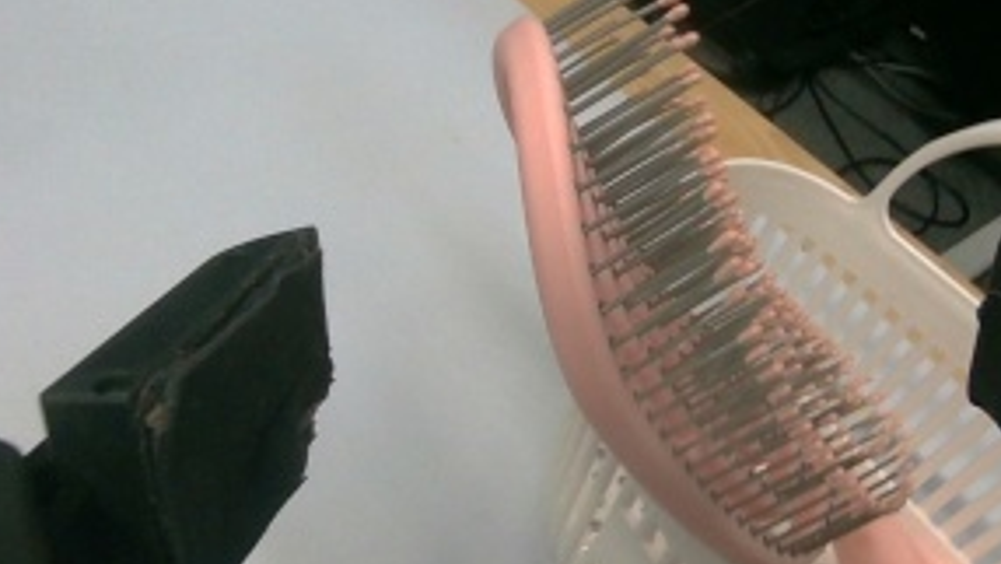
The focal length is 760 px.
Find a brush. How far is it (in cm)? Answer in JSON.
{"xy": [726, 401], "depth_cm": 10.4}
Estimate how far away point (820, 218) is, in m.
0.229
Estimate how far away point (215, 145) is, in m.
0.316
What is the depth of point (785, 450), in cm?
11.1
